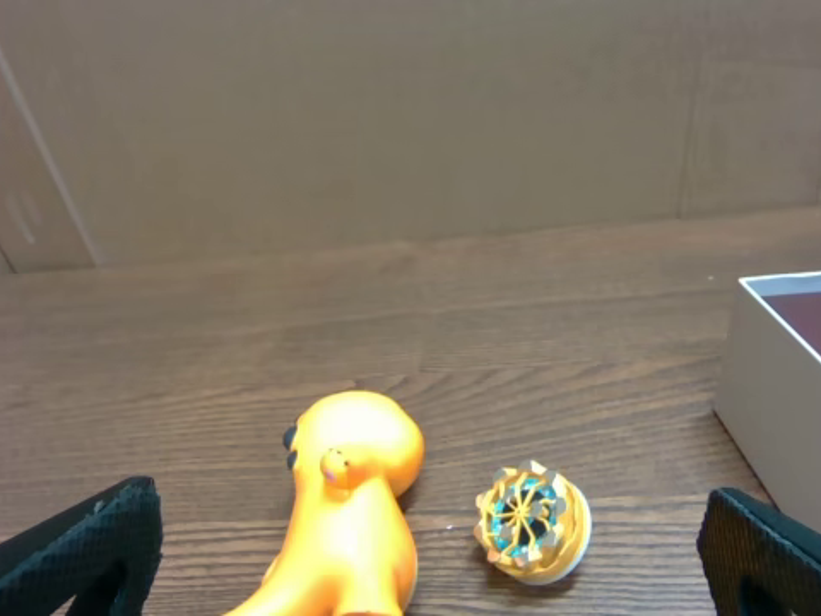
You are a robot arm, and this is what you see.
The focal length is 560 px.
Seen from the camera, does reaching the small round gold toy near [532, 531] from its right put the hand between the orange dinosaur toy near [342, 570] and the small round gold toy near [532, 531]?
No
To help someone find the small round gold toy near [532, 531], should I tell them to look left of the orange dinosaur toy near [342, 570] in the image?
No
